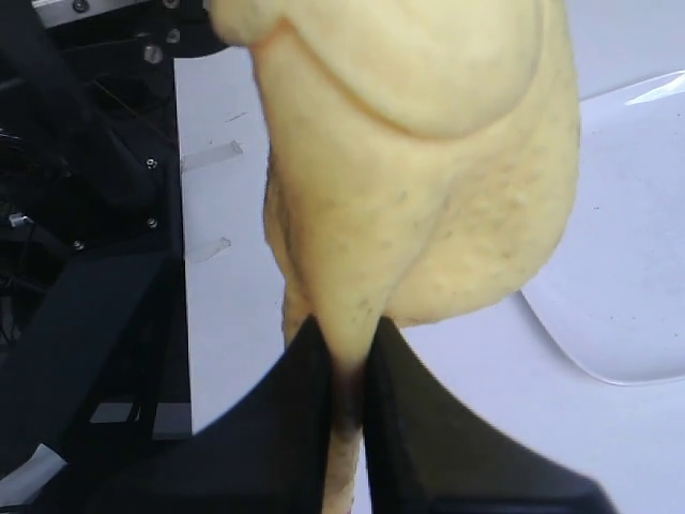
<question>Is the leg starts at x=348, y=354 or the plate at x=632, y=269 the nearer one?</question>
<answer>Depth-wise, of the leg starts at x=348, y=354 and the plate at x=632, y=269, the nearer is the leg starts.</answer>
<question>Where along the depth axis is the spot at x=474, y=66, counting from the camera?</question>
<answer>The spot at x=474, y=66 lies at roughly 9cm from the camera.</answer>
<question>please estimate depth for the spot at x=465, y=356</question>
<answer>Seen from the camera, the spot at x=465, y=356 lies at a depth of 39cm.</answer>
<question>Which sits further from the lens, the spot at x=359, y=25 or the spot at x=208, y=367?</question>
<answer>Out of the spot at x=208, y=367 and the spot at x=359, y=25, the one further from the camera is the spot at x=208, y=367.</answer>
<question>How far do you reckon the leg starts at x=348, y=354 is from the plate at x=632, y=269?</question>
<answer>A straight line from the leg starts at x=348, y=354 to the plate at x=632, y=269 would be 37cm long.</answer>
<question>Taking depth into account, what's the distance between the spot at x=474, y=66 and the spot at x=217, y=304?</question>
<answer>distance from the spot at x=474, y=66 to the spot at x=217, y=304 is roughly 39cm</answer>
<question>How far is the spot at x=352, y=228 from where the picture was taken?</question>
<answer>The photo places the spot at x=352, y=228 at a depth of 10cm.</answer>
